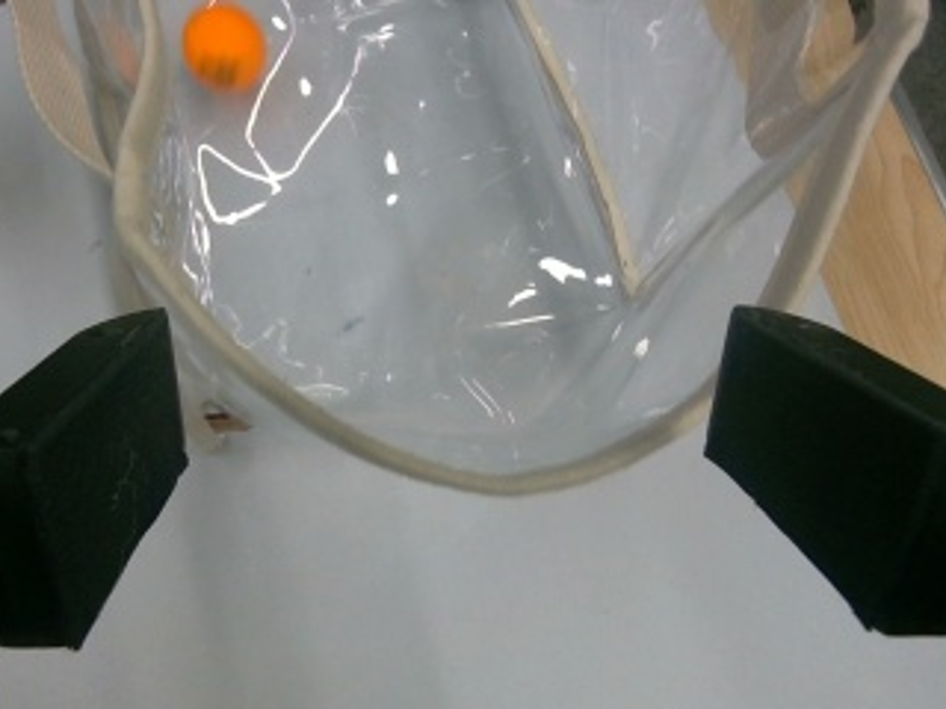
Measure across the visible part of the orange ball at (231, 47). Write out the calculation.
Physical span ≈ 4.0 cm
Opposite edges: (184, 47), (264, 47)
Span in pixels = 264 - 184 = 80 px
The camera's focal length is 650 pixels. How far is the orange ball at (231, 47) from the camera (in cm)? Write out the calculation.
Distance from the camera = focal length × physical span / span in pixels = 650 × 4.0 / 80 = 32.5 cm
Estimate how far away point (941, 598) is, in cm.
7.1
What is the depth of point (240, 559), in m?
0.31
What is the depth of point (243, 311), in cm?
33.2
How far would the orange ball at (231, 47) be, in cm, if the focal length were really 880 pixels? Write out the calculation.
Distance from the camera = focal length × physical span / span in pixels = 880 × 4.0 / 80 = 44.0 cm
